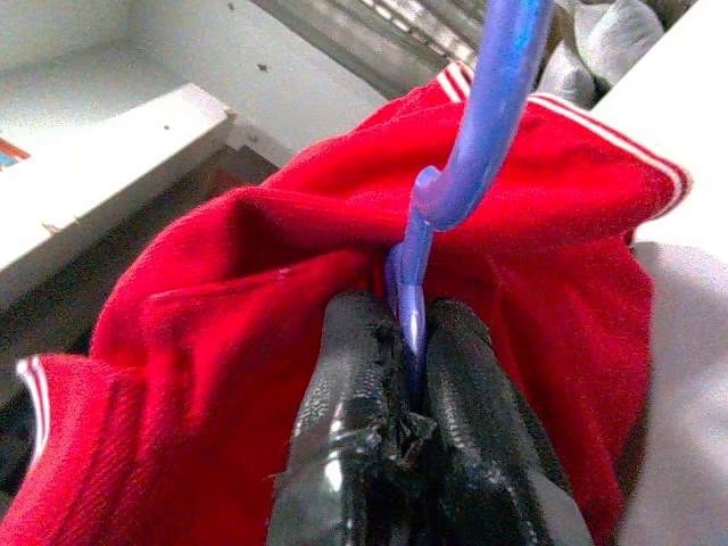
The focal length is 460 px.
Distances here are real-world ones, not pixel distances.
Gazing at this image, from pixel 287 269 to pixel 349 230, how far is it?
16 millimetres

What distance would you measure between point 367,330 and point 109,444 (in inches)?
1.87

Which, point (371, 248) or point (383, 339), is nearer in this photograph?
point (383, 339)

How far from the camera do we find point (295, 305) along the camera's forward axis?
9.6cm

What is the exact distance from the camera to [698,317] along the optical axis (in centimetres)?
21.2

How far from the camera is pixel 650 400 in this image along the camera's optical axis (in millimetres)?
206

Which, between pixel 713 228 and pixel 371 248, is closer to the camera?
pixel 371 248

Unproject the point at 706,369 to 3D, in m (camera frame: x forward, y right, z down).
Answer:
(0.193, 0.147, 0.042)

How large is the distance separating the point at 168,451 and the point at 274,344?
0.088 feet

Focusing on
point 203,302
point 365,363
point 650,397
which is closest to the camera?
point 365,363

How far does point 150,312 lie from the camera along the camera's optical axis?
0.291 ft

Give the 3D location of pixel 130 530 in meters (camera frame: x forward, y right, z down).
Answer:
(0.074, -0.037, 0.042)

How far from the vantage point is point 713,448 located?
0.174 meters

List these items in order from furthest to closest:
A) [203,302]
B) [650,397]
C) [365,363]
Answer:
[650,397] → [203,302] → [365,363]

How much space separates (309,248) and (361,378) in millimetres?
47

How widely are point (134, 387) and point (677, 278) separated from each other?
263mm

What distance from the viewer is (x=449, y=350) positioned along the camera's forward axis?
0.231 ft

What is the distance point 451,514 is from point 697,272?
240 mm

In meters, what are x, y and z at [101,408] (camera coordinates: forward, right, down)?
(0.080, -0.046, 0.024)

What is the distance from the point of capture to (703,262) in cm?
23.3

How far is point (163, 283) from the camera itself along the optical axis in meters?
0.095

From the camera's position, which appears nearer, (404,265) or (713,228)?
(404,265)

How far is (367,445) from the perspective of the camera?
5.4 centimetres
